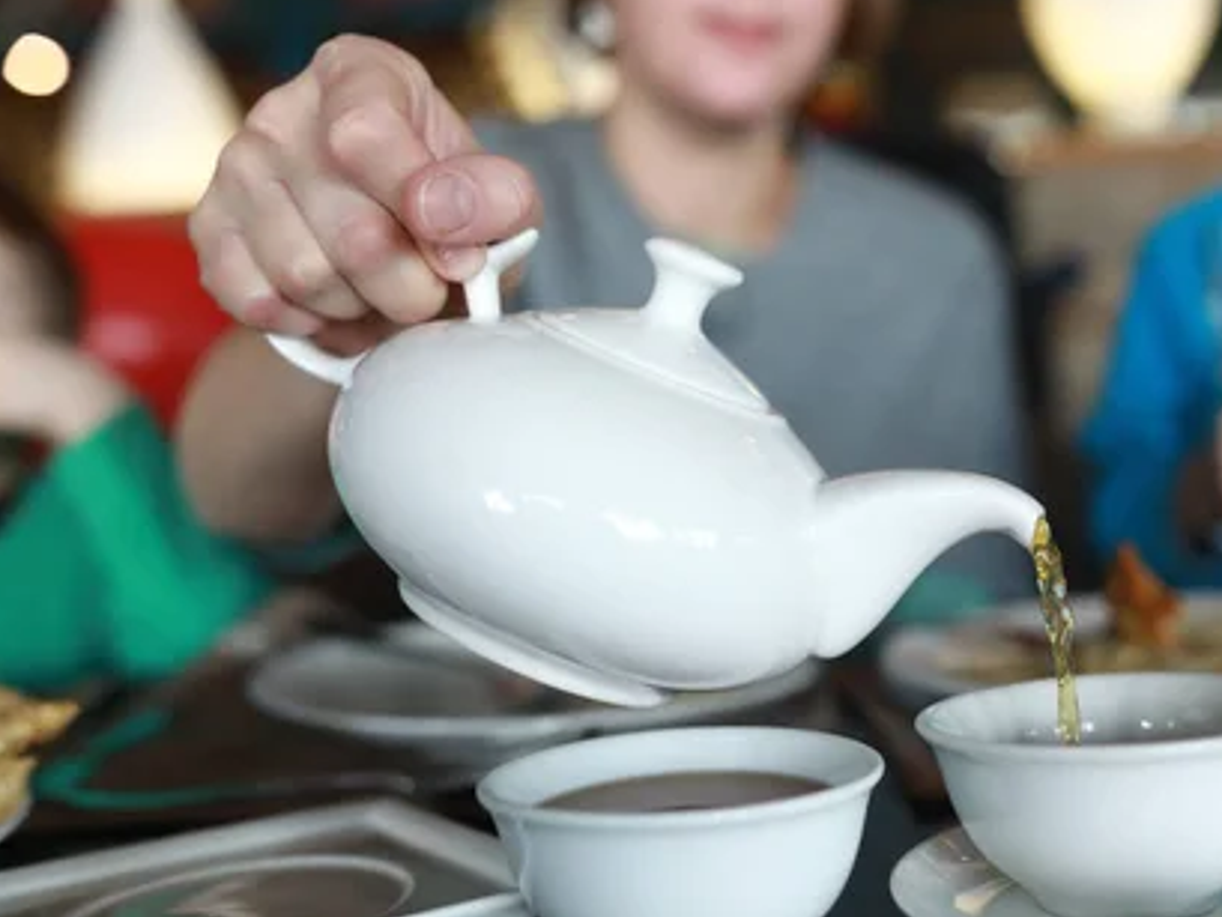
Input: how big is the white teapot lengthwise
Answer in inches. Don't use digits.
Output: eight inches
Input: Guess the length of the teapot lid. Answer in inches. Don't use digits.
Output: three inches
